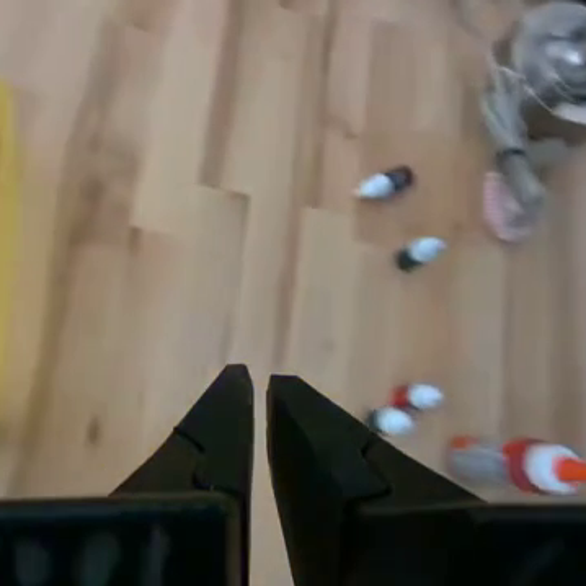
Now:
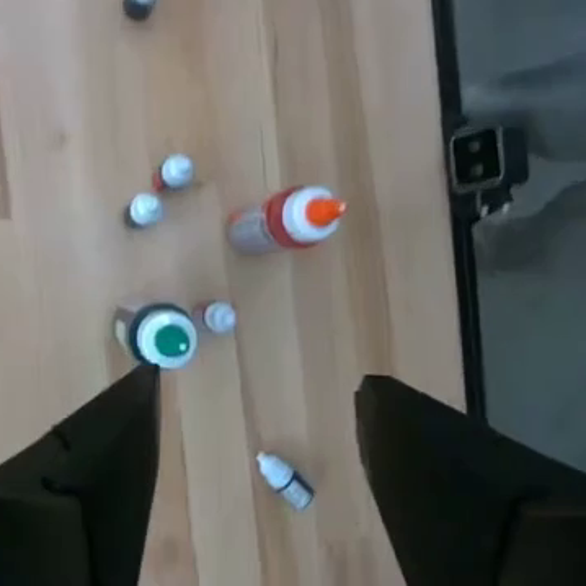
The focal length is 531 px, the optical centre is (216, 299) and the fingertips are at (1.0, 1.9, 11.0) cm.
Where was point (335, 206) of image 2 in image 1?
out of view
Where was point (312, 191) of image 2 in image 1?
[558, 449]
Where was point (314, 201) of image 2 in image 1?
[563, 460]
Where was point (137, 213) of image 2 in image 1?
[390, 424]
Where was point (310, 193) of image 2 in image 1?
[557, 450]
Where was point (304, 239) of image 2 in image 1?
[547, 488]
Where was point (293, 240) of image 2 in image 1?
[534, 486]
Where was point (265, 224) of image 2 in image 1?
[503, 464]
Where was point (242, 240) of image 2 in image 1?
[467, 468]
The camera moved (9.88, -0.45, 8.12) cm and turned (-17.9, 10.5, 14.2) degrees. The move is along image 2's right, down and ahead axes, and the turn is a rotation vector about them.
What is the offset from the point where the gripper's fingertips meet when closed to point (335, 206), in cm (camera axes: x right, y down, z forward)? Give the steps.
In image 1: out of view, so can't triangulate
Depth ≈ 25.8 cm
Right of the camera = (x - centre x) × depth / focal length = (335 - 216) × 25.8 / 531 = 5.8 cm
Down from the camera = (y - centre y) × depth / focal length = (206 - 299) × 25.8 / 531 = -4.5 cm
From the fingertips = (right, down, depth) - fingertips = (5.8, -4.5, 25.8) - (1.0, 1.9, 11.0) = (4.8, -6.4, 14.8) cm
Between the fingers? no
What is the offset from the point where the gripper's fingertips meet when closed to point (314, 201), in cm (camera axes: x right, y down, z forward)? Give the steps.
In image 1: (563, 460)
Lens distortion: small
With the camera's turn undone = (563, 460) rotated by (17.9, -10.5, -14.2) degrees = (439, 216)
Disparity in x = 439 - 314 = 125 px
Pixels from centre = 439 - 216 = 223 px
Depth = (focal length × move right - pixels from centre × move ahead) / disparity = (531 × 9.88 - 223 × 8.12) / 125 = (5246.28 - 1810.76) / 125 = 3435.52 / 125 = 27.5 cm
Right of the camera = (x - centre x) × depth / focal length = (314 - 216) × 27.5 / 531 = 5.1 cm
Down from the camera = (y - centre y) × depth / focal length = (201 - 299) × 27.5 / 531 = -5.1 cm
From the fingertips = (right, down, depth) - fingertips = (5.1, -5.1, 27.5) - (1.0, 1.9, 11.0) = (4.1, -7.0, 16.5) cm
Between the fingers? no
